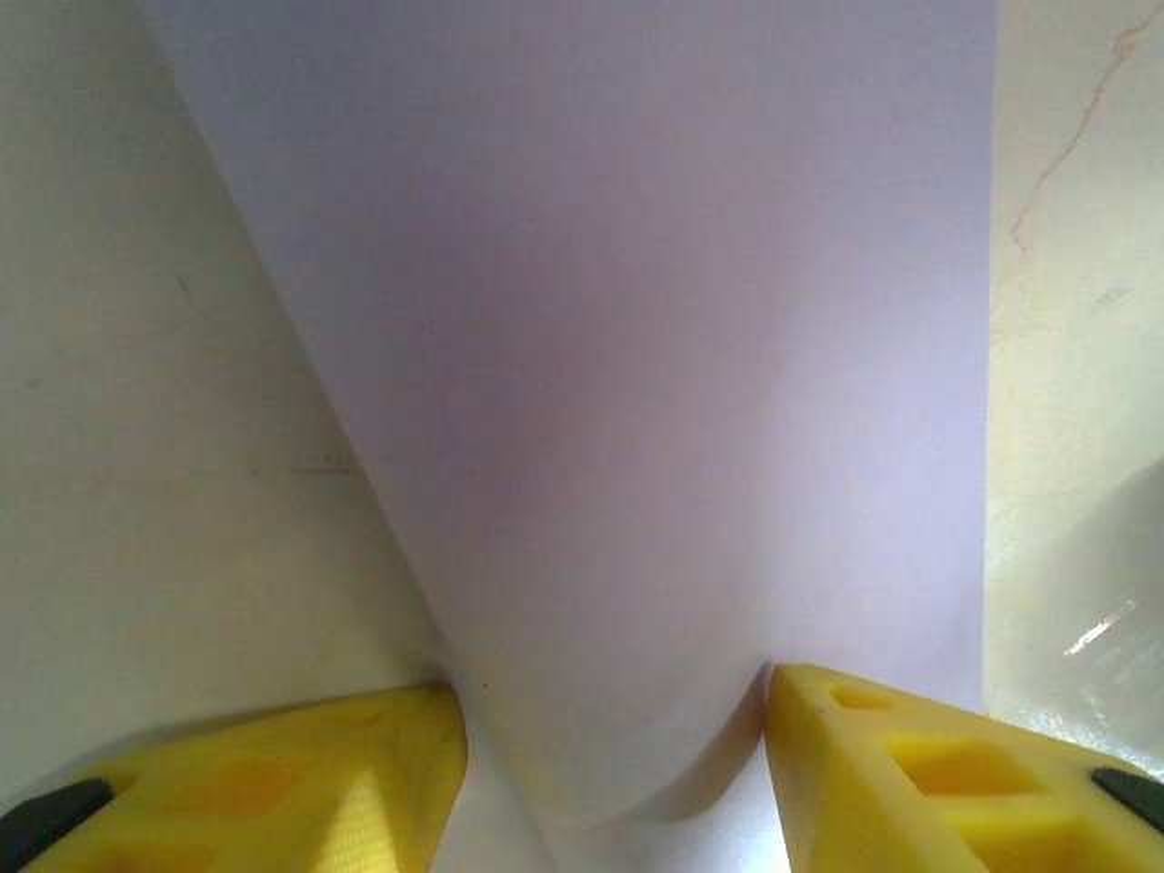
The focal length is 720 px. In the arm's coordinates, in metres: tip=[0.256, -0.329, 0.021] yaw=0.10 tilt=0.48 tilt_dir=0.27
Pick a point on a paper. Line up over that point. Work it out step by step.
Paper: at (628, 271)
Going straight down, the gripper lands at: (577, 678)
Error right in the image ≈ 0.006 m
Error up in the image ≈ 0.055 m
Image right, in the arm's axes = (cos(yaw), sin(yaw)) = (cos(0.10), sin(0.10)) = (0.995, 0.100)
Image up, in the arm's axes = (-sin(yaw), cos(yaw)) = (-0.100, 0.995)
Move = error right * image right + error up * image up = 0.006 * (0.995, 0.100) + 0.055 * (-0.100, 0.995) = (0.000, 0.055) m
Goal = tip + move = (0.256, -0.329) + (0.000, 0.055) = (0.256, -0.274) m
Length of the move = sqrt(0.000^2 + 0.055^2) = 0.055 m
Already lined up (within 0.02 m)? 0.055 >= 0.02, so no
